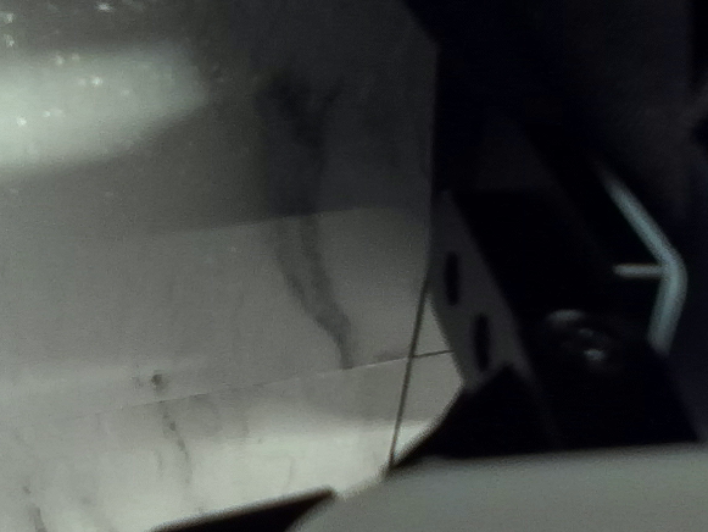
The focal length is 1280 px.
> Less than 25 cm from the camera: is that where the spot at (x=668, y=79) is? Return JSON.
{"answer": true}
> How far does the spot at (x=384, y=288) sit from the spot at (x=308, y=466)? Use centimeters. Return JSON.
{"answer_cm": 4.7}
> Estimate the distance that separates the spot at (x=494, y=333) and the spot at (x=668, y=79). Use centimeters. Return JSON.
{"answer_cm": 3.9}
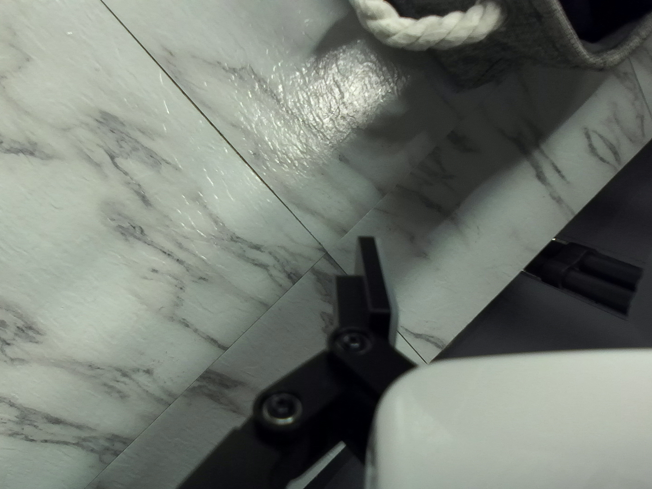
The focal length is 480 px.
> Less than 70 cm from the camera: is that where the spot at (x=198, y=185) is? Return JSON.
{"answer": true}
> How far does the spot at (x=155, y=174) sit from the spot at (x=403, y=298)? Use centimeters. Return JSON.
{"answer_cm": 22.0}
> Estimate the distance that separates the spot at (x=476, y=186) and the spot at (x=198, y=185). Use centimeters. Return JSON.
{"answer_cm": 22.5}
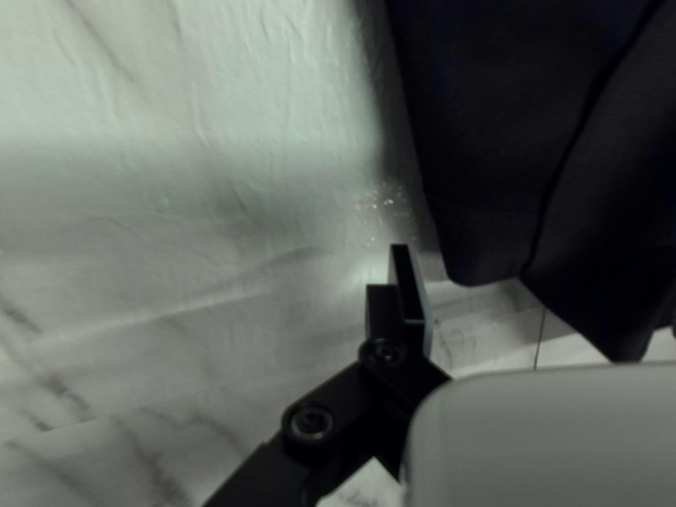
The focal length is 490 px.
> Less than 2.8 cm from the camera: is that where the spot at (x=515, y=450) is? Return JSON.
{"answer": false}
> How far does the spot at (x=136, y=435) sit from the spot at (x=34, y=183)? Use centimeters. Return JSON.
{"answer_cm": 11.4}
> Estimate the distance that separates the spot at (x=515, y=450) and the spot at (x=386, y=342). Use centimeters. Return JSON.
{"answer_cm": 4.4}
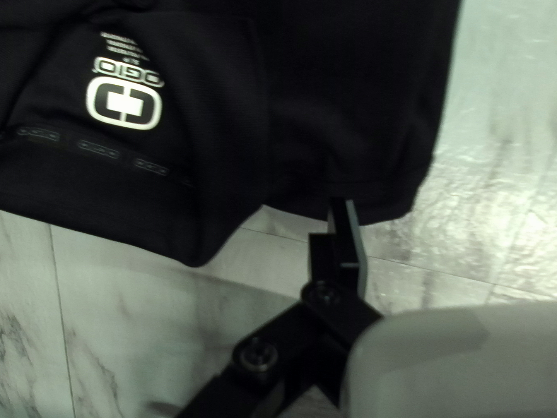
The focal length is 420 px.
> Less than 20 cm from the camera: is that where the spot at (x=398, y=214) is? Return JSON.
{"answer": false}
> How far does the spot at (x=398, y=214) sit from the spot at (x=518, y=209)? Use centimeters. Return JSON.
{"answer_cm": 7.1}
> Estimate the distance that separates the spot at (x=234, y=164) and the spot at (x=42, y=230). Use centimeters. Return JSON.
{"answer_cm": 17.6}
